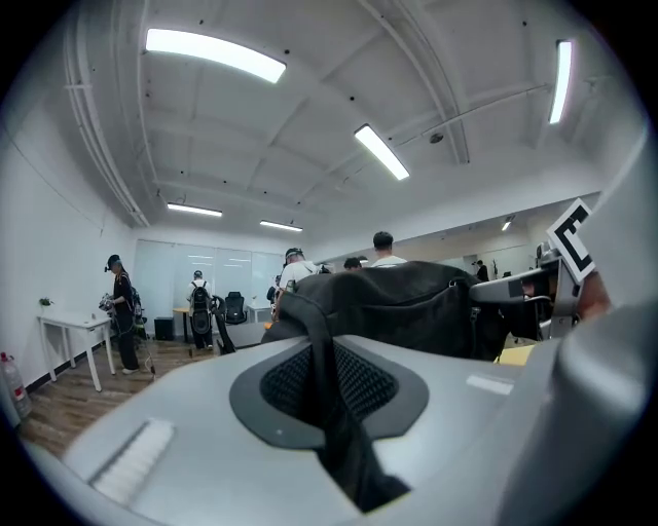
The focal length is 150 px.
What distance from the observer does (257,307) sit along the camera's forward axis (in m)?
3.66

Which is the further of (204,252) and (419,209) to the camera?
(204,252)

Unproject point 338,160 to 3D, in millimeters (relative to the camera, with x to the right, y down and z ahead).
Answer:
(302, -2126, 2964)

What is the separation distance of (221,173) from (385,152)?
3446mm

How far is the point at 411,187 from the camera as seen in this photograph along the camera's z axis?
3114mm

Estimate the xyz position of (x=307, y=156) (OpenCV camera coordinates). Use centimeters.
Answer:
(-34.2, -213.9, 283.4)

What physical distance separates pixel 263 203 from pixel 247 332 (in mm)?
3561

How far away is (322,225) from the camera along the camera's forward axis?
18.009 feet

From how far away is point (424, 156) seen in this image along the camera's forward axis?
250.9cm

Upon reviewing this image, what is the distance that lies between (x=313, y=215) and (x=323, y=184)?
4.478 ft

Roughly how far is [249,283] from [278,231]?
198.8cm

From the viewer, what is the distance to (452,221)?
2492 mm

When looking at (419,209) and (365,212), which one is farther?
(365,212)

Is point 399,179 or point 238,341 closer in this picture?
point 238,341

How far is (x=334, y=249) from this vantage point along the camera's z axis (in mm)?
4985

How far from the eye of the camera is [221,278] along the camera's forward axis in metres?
3.86

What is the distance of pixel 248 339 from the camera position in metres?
1.27
